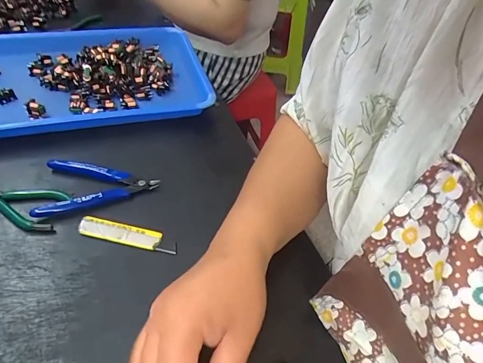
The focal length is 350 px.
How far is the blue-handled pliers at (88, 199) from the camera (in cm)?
38.8
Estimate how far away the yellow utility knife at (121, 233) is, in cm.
34.5
